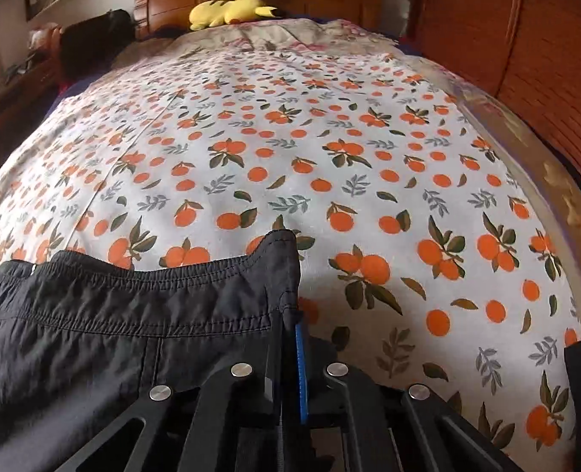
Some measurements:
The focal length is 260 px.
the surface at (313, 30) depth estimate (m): 0.935
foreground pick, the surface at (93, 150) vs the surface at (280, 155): surface at (280, 155)
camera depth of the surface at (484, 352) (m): 0.140
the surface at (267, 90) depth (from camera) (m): 0.437
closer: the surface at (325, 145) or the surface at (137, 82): surface at (325, 145)
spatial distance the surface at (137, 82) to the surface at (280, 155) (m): 0.639
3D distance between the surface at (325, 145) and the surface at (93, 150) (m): 0.386
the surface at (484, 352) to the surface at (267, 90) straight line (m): 0.502
